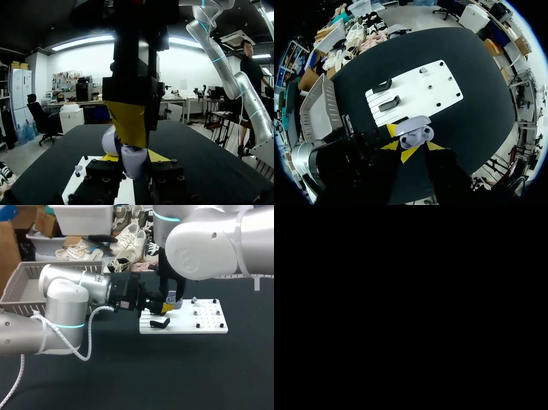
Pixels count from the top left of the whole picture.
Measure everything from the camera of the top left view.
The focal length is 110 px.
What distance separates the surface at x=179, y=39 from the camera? 267.9cm
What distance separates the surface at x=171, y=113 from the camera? 294.3cm
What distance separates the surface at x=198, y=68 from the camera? 318.3cm
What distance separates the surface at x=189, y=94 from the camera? 319.2cm
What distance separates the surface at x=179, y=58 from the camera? 312.4cm
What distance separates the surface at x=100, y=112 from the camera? 269.3cm
